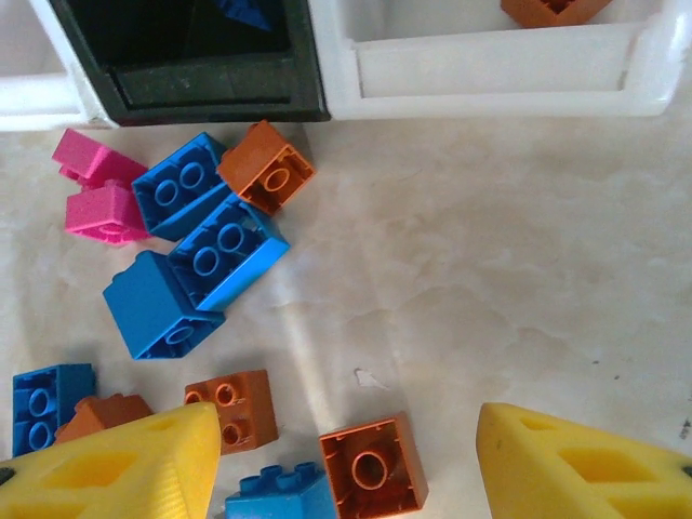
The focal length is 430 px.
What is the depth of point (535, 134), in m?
0.178
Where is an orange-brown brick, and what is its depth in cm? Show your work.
Pixel: (241, 395)
Edge pixels: (224, 376), (238, 451)
Size in pixels = √((238 - 224)² + (451 - 376)²) = 76 px
Real size ≈ 3.1 cm
Depth = focal length × real size / size in pixels = 430 × 3.1 / 76 = 17.5 cm
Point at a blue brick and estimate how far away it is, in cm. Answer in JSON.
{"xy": [178, 191], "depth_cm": 20.5}
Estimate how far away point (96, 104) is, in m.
0.211
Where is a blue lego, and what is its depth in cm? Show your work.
Pixel: (157, 319)
Edge pixels: (117, 275), (191, 349)
Size in pixels = √((191 - 117)² + (349 - 275)²) = 105 px
Real size ≈ 4.9 cm
Depth = focal length × real size / size in pixels = 430 × 4.9 / 105 = 20.1 cm
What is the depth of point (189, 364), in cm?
21.1
